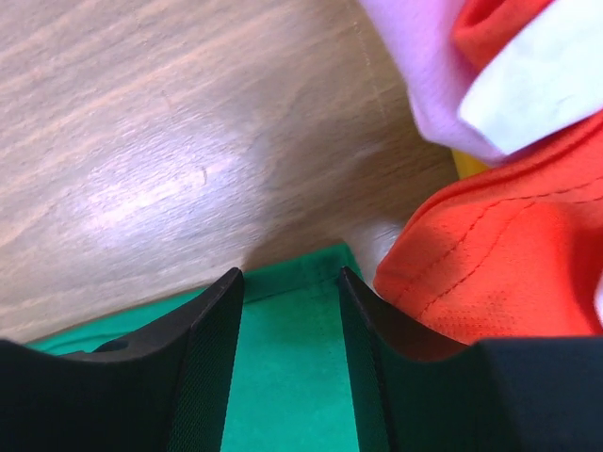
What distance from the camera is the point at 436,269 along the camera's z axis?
0.273 ft

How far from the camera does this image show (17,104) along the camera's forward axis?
140 mm

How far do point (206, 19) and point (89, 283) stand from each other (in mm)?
119

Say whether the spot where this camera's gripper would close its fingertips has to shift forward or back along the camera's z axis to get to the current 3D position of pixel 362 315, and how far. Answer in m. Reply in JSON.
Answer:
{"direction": "back", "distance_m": 0.053}

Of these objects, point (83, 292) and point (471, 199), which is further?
point (83, 292)

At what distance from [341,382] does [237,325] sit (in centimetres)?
6.2

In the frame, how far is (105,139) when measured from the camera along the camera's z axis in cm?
14.2

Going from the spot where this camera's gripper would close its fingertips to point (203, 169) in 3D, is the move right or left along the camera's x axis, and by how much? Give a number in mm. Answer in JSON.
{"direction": "left", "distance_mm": 33}

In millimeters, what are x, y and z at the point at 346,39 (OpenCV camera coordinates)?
(15, -65, 127)

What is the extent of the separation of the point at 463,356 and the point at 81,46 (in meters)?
0.157

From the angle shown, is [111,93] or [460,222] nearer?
[460,222]

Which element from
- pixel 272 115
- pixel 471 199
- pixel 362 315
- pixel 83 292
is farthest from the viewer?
pixel 83 292

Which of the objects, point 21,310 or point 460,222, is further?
point 21,310

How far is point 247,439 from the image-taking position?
180 millimetres

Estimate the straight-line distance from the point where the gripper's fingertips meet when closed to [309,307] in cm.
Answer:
1.8

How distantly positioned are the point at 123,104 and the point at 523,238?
13.8 centimetres

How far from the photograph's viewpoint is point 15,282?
0.532ft

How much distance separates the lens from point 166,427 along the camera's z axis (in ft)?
0.228

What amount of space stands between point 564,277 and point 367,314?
0.147 feet

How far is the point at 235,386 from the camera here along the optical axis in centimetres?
17.1

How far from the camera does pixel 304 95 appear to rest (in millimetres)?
133

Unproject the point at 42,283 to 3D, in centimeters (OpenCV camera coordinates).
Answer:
(-11.6, 2.5, 16.2)

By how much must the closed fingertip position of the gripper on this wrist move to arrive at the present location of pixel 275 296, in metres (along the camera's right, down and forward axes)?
(-0.006, 0.009, 0.008)

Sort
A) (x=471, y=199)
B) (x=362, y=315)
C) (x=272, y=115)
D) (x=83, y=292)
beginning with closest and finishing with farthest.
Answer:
1. (x=471, y=199)
2. (x=362, y=315)
3. (x=272, y=115)
4. (x=83, y=292)

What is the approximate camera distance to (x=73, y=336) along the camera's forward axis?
16.8 cm

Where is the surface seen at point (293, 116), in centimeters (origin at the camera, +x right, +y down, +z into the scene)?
(-0.4, -4.1, 13.6)

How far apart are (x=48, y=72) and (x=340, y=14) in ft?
0.358
